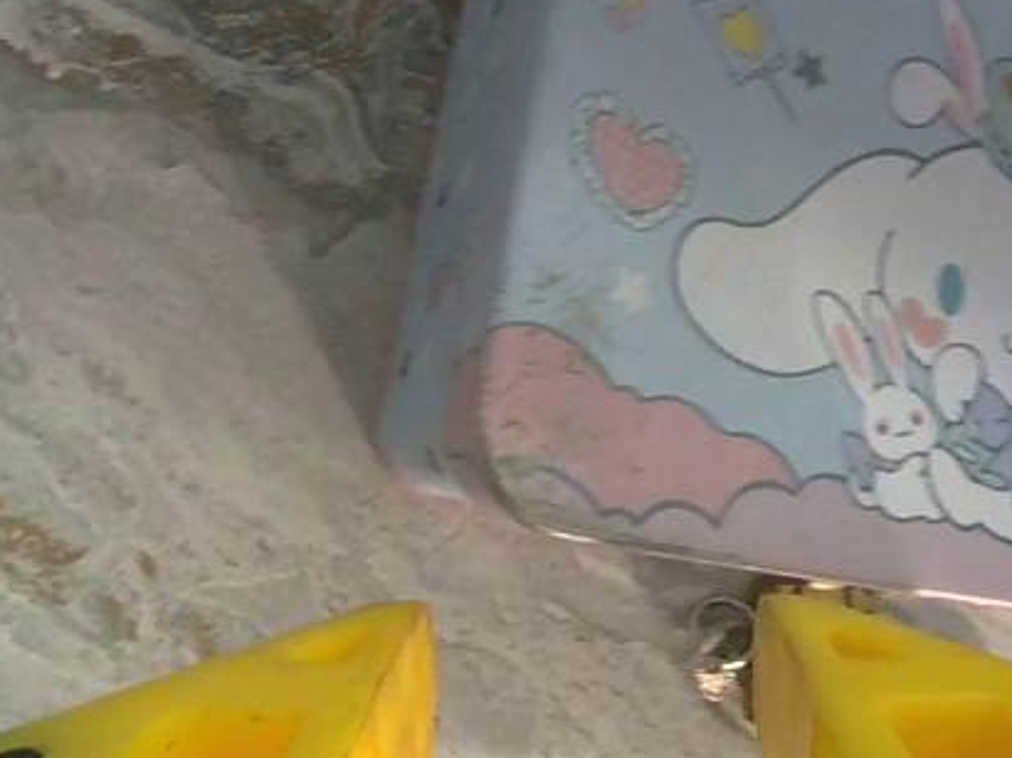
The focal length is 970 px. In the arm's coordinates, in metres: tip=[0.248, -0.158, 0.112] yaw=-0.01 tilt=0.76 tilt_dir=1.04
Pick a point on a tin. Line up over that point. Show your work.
Tin: at (862, 188)
Where the gripper would land: (367, 570)
Offset right in the picture ≈ 0.055 m
Offset up in the picture ≈ 0.059 m
Picture right, in the arm's axes = (cos(yaw), sin(yaw)) = (cos(-0.01), sin(-0.01)) = (1.000, -0.010)
Picture up, in the arm's axes = (-sin(yaw), cos(yaw)) = (0.010, 1.000)
Move = offset right × picture right + offset up × picture up = 0.055 × (1.000, -0.010) + 0.059 × (0.010, 1.000) = (0.056, 0.058) m
Goal = tip + move = (0.248, -0.158) + (0.056, 0.058) = (0.304, -0.100) m
Length of the move = √(0.056² + 0.058²) = 0.081 m
Lined up to begin with (within 0.02 m)? 0.081 ≥ 0.02, so no
